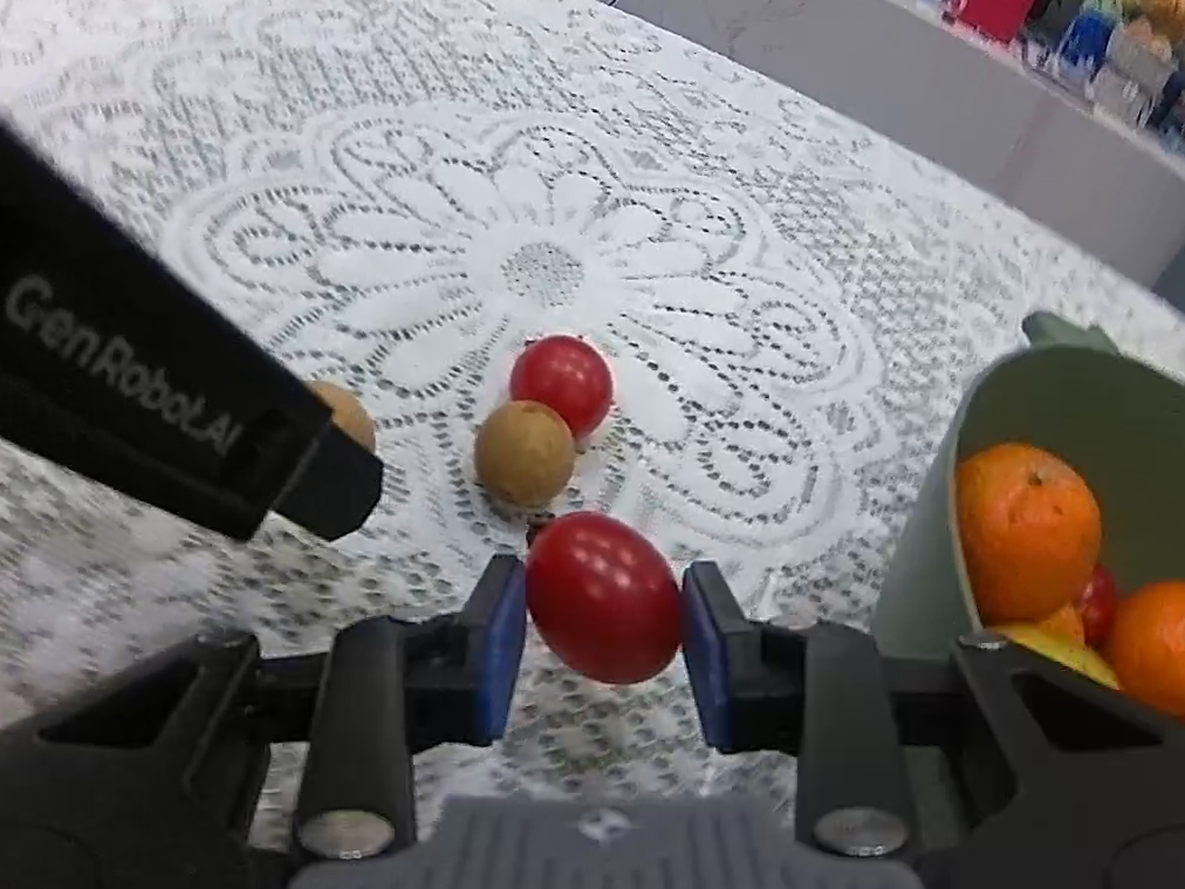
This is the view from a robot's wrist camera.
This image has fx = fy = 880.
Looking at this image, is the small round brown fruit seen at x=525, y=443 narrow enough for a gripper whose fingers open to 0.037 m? Yes.
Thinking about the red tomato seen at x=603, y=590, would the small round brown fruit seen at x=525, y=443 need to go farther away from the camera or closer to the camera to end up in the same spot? Closer.
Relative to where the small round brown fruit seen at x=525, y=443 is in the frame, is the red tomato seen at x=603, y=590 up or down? Down.
